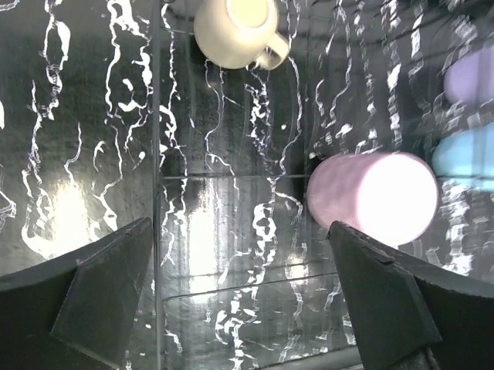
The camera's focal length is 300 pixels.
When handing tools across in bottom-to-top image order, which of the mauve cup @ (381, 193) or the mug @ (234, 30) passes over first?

The mauve cup.

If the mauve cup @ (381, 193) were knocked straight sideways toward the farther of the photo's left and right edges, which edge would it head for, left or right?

Left.

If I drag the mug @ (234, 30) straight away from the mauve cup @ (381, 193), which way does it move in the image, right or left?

Left.

